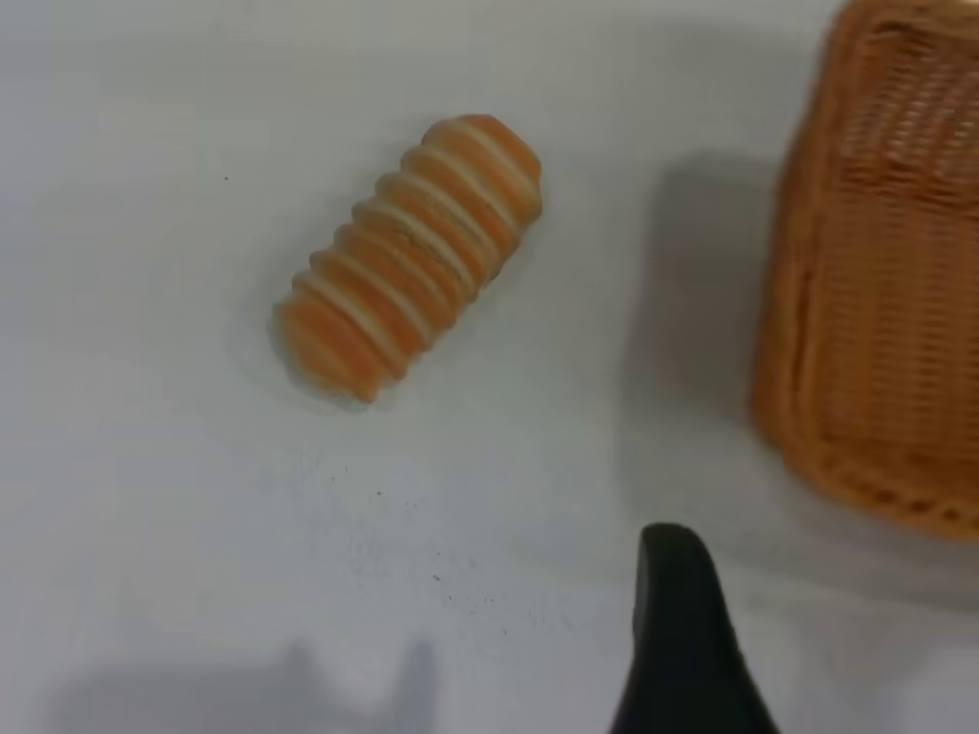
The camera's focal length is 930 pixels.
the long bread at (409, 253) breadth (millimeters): 52
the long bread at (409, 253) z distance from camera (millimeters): 314
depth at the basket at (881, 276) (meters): 0.41
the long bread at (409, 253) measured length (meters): 0.12
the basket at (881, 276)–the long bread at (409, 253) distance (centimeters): 22
